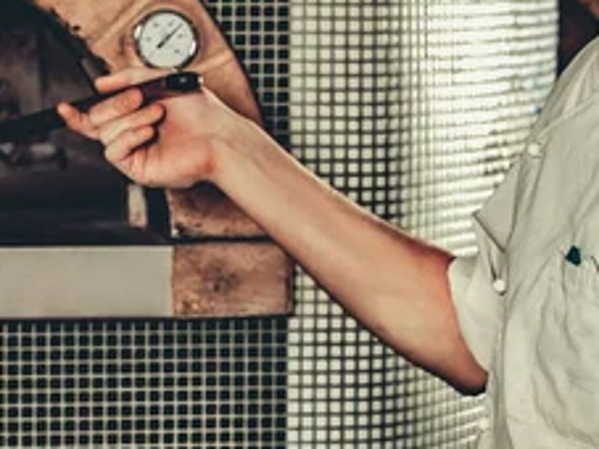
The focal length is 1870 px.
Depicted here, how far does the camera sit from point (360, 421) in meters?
3.67

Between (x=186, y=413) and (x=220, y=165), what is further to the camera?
(x=186, y=413)

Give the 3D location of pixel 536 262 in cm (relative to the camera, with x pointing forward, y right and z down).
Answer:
(220, 28, 4)

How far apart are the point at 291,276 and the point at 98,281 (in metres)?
0.37

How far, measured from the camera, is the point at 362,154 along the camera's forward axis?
11.8 feet

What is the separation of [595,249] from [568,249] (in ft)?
0.17

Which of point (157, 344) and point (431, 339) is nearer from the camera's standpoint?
point (431, 339)

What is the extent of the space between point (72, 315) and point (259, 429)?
44 cm

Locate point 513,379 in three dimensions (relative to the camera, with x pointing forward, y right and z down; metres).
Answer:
(2.21, 0.25, 0.18)

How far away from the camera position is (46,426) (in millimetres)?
3583

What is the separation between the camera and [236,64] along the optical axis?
3.53m

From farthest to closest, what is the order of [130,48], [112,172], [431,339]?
[112,172] → [130,48] → [431,339]

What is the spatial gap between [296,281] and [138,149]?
35.7 inches

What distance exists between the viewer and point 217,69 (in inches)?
139

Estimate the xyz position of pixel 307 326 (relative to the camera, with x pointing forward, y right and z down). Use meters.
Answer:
(3.62, 0.01, 0.20)

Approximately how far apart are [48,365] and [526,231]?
1530 millimetres

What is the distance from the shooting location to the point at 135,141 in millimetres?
2714

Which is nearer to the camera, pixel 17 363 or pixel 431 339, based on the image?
pixel 431 339

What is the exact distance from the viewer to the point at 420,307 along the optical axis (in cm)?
258

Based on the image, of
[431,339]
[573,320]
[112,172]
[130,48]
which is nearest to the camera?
[573,320]

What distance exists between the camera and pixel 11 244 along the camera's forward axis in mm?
3469

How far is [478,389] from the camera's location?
8.50ft

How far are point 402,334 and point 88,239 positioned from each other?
108 centimetres
